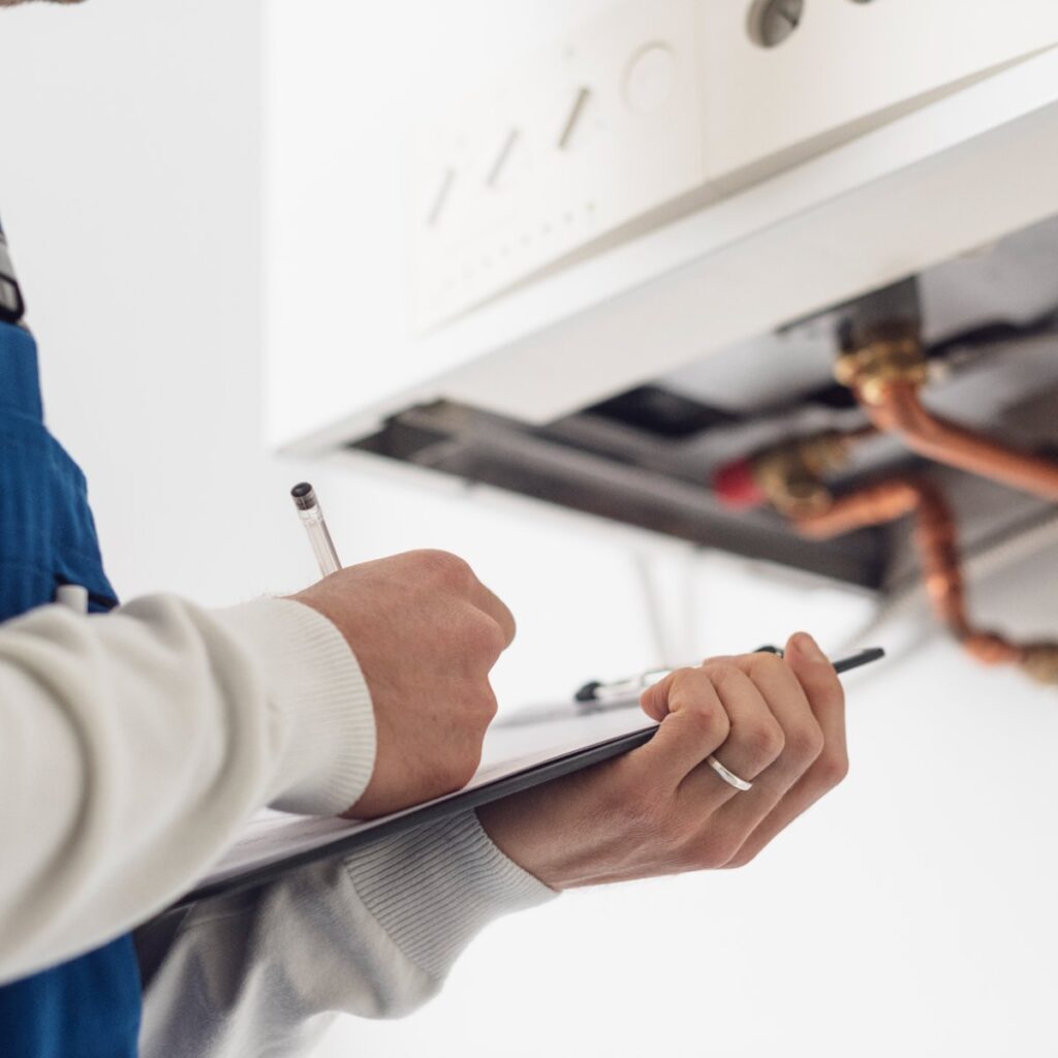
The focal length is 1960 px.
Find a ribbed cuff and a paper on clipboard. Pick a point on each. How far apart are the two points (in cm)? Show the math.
Ribbed cuff: pixel (440, 888), depth ≈ 81.2 cm
Paper on clipboard: pixel (497, 763), depth ≈ 76.0 cm
Difference across the image ≈ 6.3 cm
Depth difference = 81.2 − 76.0 = 5.2 cm
Distance = √(difference across the image² + depth difference²) = √(6.3² + 5.2²) = 8.2 cm
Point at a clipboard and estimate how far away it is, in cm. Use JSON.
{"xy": [496, 780], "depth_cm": 65.6}
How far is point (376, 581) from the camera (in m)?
0.701
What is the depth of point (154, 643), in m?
0.627
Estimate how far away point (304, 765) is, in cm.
64.6
